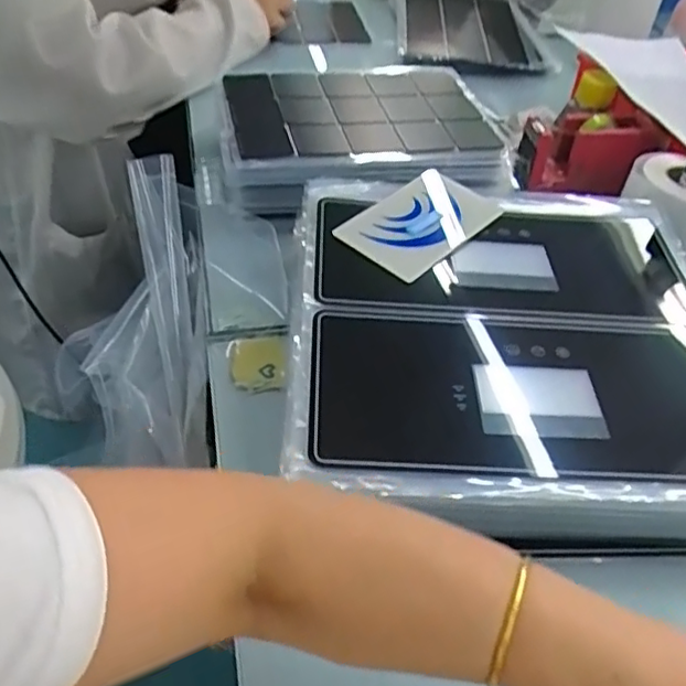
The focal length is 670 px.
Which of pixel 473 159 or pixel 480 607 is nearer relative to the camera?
pixel 480 607

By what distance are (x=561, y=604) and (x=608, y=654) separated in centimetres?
2.5

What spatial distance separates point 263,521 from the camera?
0.26m

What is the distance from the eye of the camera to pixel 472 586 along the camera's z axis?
277 millimetres

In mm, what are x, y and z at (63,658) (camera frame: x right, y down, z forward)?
(-89, 101, 213)

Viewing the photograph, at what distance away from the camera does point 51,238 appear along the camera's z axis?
920mm

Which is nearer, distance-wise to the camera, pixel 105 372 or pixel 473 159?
pixel 105 372

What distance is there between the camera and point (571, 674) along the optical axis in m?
0.28

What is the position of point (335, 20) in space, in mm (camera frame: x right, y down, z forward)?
(-13, -574, 1184)

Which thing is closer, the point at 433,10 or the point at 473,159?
the point at 473,159

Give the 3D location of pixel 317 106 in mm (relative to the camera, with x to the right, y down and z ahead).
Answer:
(-27, -245, 690)

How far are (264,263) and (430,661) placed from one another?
448 mm

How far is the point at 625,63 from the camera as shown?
0.77 metres

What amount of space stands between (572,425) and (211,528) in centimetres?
25.5

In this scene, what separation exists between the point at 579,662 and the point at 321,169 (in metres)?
0.45

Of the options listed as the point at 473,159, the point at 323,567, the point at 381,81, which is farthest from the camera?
the point at 381,81

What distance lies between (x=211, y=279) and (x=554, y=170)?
0.38 meters

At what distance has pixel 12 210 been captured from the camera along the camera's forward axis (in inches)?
38.64

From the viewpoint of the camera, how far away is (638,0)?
915 mm

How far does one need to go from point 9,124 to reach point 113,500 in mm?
741

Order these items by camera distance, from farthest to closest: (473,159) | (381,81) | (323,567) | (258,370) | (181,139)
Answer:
(181,139)
(381,81)
(473,159)
(258,370)
(323,567)

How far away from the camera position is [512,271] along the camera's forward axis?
0.53 meters

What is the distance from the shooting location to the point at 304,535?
26.2 centimetres
